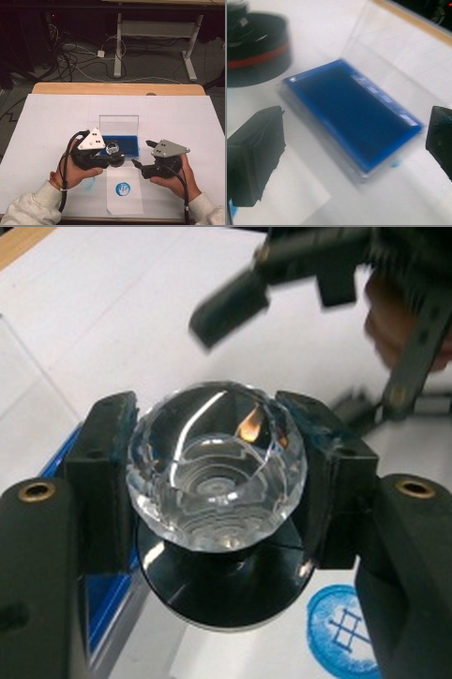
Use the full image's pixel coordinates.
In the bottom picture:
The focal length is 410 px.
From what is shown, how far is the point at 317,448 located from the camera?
91mm

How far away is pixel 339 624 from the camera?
0.208 meters

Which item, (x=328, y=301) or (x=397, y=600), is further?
(x=328, y=301)

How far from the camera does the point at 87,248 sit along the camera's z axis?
0.442 meters

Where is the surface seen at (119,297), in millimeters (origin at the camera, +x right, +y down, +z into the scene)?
(-103, -149, 382)

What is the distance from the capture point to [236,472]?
98 millimetres

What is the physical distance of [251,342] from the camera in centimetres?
34.3

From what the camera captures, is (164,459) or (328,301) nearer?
(164,459)

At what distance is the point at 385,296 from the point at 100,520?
16.9 cm

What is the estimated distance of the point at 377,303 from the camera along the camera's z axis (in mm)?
195

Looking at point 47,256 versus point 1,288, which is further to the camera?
point 47,256

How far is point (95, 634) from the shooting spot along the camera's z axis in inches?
7.21

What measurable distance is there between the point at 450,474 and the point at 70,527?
0.259 meters

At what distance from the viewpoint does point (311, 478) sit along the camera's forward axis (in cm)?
9.4

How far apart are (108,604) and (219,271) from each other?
344 mm

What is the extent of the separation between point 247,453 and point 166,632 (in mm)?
140

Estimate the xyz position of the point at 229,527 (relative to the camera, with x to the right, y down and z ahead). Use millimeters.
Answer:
(0, 16, 90)

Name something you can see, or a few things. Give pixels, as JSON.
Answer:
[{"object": "faceted clear knob", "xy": [215, 461]}]
